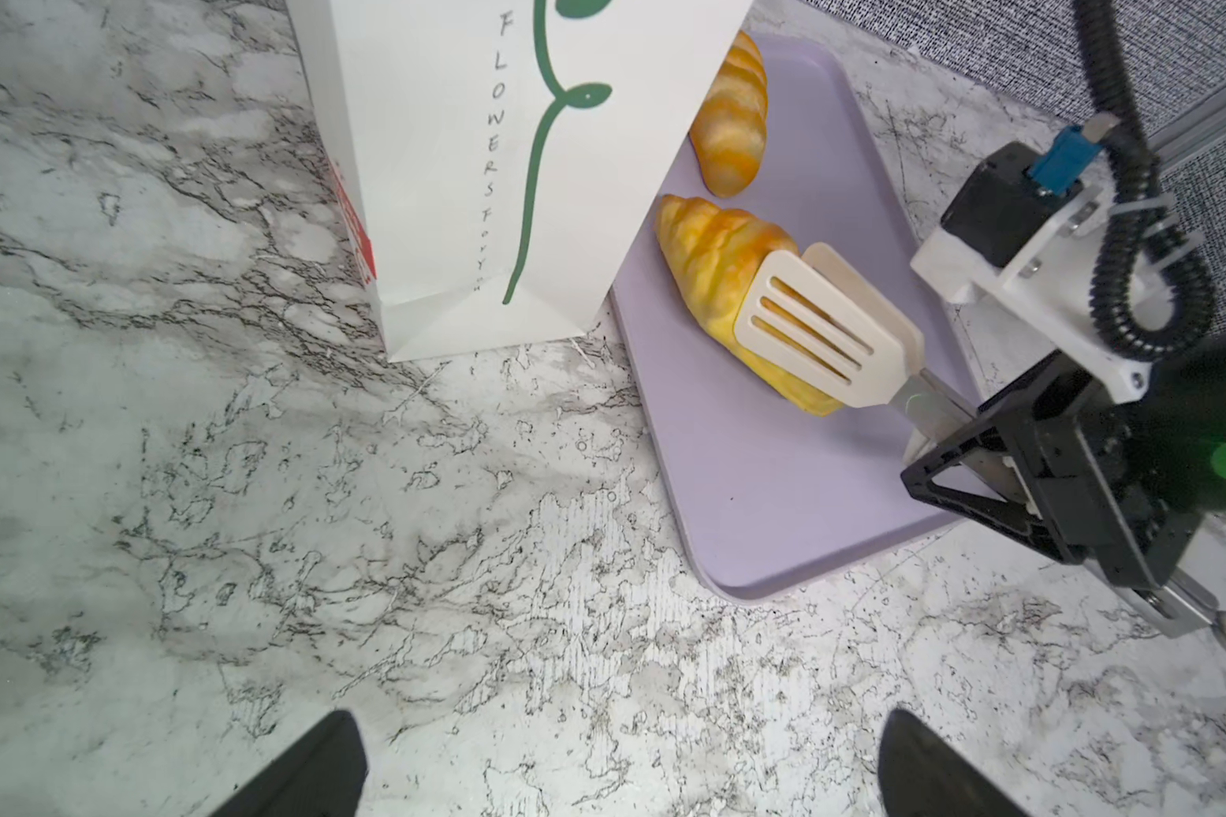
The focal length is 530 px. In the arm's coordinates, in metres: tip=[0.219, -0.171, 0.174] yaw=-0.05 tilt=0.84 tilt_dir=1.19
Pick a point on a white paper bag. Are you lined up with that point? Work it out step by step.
White paper bag: at (511, 80)
Spot straight below the gripper: (485, 669)
Offset right in the picture ≈ -0.023 m (measured parallel to the ground, though from here the point appears right of the landing spot)
Offset up in the picture ≈ 0.157 m
Picture right, in the arm's axes = (cos(yaw), sin(yaw)) = (cos(-0.05), sin(-0.05)) = (0.999, -0.050)
Picture up, in the arm's axes = (-sin(yaw), cos(yaw)) = (0.050, 0.999)
Move = offset right · picture right + offset up · picture up = -0.023 · (0.999, -0.050) + 0.157 · (0.050, 0.999) = (-0.015, 0.158) m
Target = tip + move = (0.219, -0.171) + (-0.015, 0.158) = (0.204, -0.013) m
Length of the move = √((-0.015)² + 0.158²) = 0.159 m
Lined up (within 0.02 m)? 0.159 ≥ 0.02, so no
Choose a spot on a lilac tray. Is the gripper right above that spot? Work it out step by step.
Lilac tray: at (784, 487)
Spot straight below the gripper: (485, 669)
Offset right in the picture ≈ 0.174 m
Offset up in the picture ≈ 0.092 m
Picture right, in the arm's axes = (cos(yaw), sin(yaw)) = (cos(-0.05), sin(-0.05)) = (0.999, -0.050)
Picture up, in the arm's axes = (-sin(yaw), cos(yaw)) = (0.050, 0.999)
Move = offset right · picture right + offset up · picture up = 0.174 · (0.999, -0.050) + 0.092 · (0.050, 0.999) = (0.178, 0.083) m
Target = tip + move = (0.219, -0.171) + (0.178, 0.083) = (0.397, -0.088) m
Length of the move = √(0.178² + 0.083²) = 0.196 m
Lined up (within 0.02 m)? 0.196 ≥ 0.02, so no
